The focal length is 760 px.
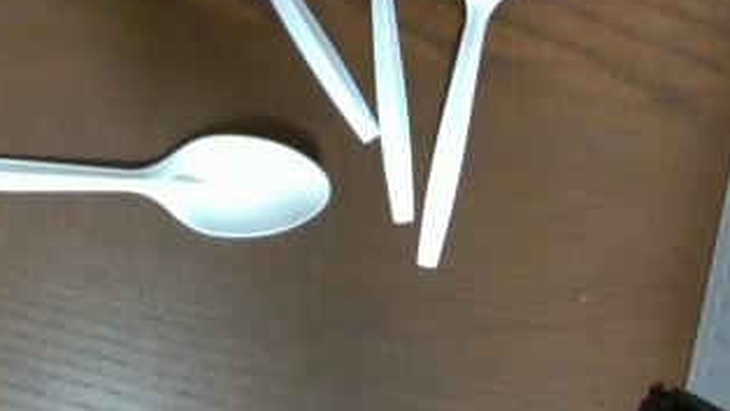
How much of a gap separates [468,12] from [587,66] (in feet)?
0.181

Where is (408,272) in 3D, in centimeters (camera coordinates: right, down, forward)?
(1.6, 2.6, 30.1)

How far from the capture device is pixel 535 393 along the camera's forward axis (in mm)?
315

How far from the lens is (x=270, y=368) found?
29.1 cm

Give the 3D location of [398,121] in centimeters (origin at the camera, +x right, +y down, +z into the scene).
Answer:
(1.2, -3.3, 29.6)

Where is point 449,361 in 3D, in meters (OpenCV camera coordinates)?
(0.032, 0.061, 0.306)

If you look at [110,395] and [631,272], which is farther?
[631,272]

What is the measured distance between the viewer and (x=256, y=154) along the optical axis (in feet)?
0.905

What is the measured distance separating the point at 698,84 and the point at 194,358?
0.763 feet

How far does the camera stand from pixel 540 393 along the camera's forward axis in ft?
1.034

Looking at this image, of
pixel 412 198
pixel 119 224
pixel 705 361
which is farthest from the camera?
pixel 705 361

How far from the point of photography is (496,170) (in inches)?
12.13

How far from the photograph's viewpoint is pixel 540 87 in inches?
12.24

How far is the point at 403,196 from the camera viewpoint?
0.299m

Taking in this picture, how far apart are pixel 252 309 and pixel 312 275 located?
0.027 meters

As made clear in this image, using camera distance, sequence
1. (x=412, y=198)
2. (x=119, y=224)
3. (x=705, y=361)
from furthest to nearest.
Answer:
1. (x=705, y=361)
2. (x=412, y=198)
3. (x=119, y=224)

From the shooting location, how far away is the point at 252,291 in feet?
0.946

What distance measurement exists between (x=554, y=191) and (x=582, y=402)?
0.281 ft

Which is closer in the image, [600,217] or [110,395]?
[110,395]

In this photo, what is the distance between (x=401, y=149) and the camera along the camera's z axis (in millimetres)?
297

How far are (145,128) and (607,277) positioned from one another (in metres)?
0.194

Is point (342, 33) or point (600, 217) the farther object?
point (600, 217)

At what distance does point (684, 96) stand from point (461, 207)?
106mm
